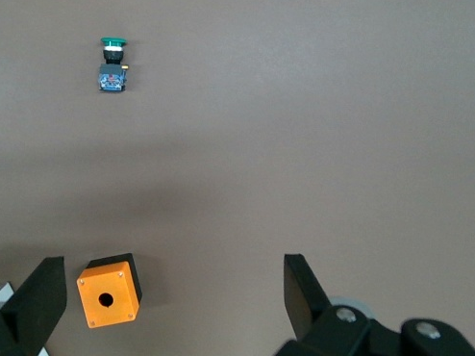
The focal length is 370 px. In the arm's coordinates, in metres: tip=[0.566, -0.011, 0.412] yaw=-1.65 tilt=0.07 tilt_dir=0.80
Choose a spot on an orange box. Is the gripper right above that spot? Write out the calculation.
Orange box: pixel (108, 284)
Where the gripper would land: (204, 145)
Gap right in the image ≈ -0.142 m
Gap up in the image ≈ -0.199 m
Image right, in the arm's axes = (cos(yaw), sin(yaw)) = (cos(-1.65), sin(-1.65)) = (-0.079, -0.997)
Image up, in the arm's axes = (-sin(yaw), cos(yaw)) = (0.997, -0.079)
Move = gap right · image right + gap up · image up = -0.142 · (-0.079, -0.997) + (-0.199) · (0.997, -0.079) = (-0.187, 0.157) m
Target = tip + move = (0.566, -0.011) + (-0.187, 0.157) = (0.379, 0.146) m
Length of the move = √((-0.187)² + 0.157²) = 0.244 m
Lined up (within 0.02 m)? 0.244 ≥ 0.02, so no
